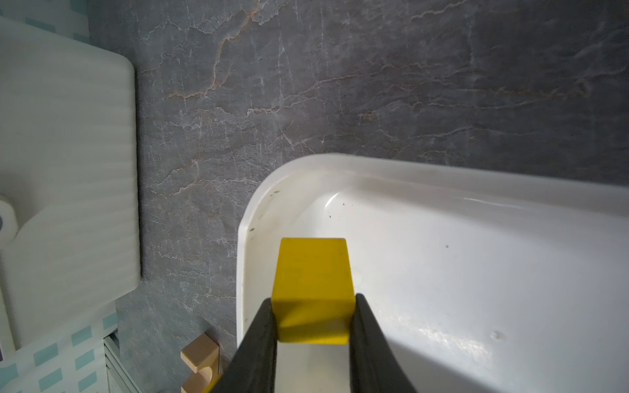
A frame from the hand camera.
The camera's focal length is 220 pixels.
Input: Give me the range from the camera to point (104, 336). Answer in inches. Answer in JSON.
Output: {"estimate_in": 20.1}
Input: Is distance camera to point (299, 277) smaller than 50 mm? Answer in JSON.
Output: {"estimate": false}
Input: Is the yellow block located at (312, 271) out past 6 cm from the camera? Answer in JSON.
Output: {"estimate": true}
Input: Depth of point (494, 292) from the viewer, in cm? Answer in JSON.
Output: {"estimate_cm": 11.5}
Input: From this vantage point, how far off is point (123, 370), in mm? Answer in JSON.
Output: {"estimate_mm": 464}
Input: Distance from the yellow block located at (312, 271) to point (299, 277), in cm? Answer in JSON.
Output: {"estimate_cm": 0.6}
